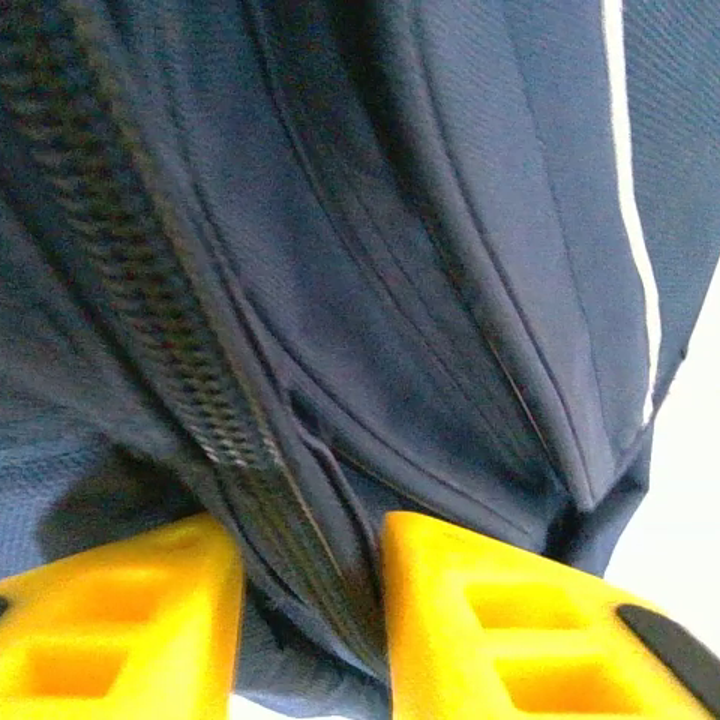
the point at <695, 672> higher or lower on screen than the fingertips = lower
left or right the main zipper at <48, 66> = left
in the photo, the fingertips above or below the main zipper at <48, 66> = below
